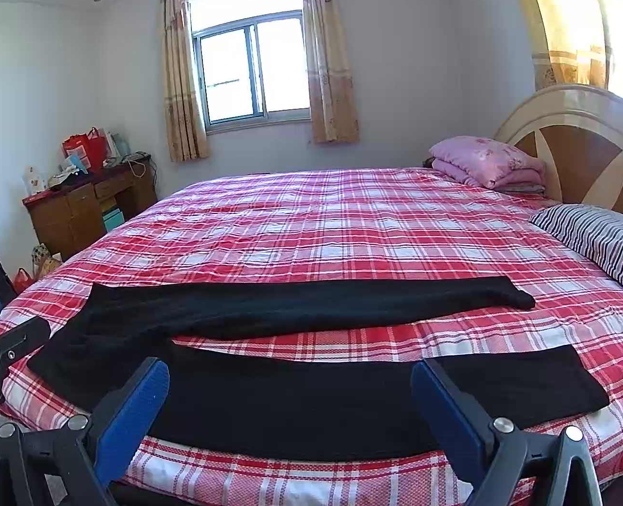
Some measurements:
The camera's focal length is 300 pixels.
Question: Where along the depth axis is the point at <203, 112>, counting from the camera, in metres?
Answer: The camera is 2.294 m from the point at <203, 112>.

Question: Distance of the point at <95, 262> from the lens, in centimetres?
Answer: It's about 66.6 cm away.

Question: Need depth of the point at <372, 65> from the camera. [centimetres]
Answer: The depth is 201.0 cm.

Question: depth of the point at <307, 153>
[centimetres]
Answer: 237.0 cm, roughly.

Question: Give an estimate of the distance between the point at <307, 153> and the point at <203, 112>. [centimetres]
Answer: I'd say 100.7 cm.

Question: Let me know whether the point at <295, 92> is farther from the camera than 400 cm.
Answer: nope

